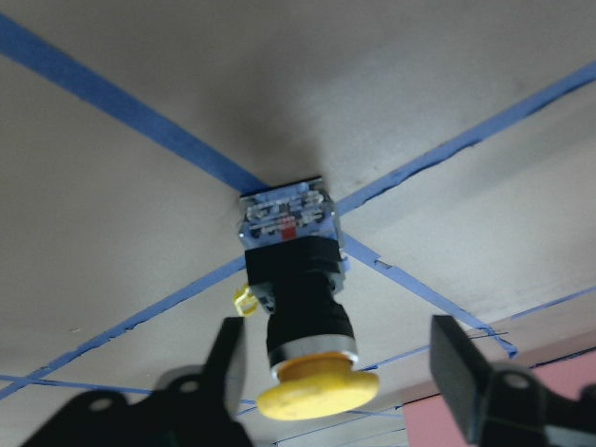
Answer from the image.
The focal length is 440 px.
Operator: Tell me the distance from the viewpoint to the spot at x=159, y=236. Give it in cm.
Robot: about 18.5 cm
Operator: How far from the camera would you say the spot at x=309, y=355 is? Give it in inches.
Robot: about 5.1 in
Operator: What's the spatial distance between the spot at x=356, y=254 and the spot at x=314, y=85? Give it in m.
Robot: about 0.112 m
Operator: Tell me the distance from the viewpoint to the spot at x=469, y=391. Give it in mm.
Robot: about 113 mm
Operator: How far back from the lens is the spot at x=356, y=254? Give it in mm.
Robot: about 224 mm
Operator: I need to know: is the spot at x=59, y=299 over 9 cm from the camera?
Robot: yes
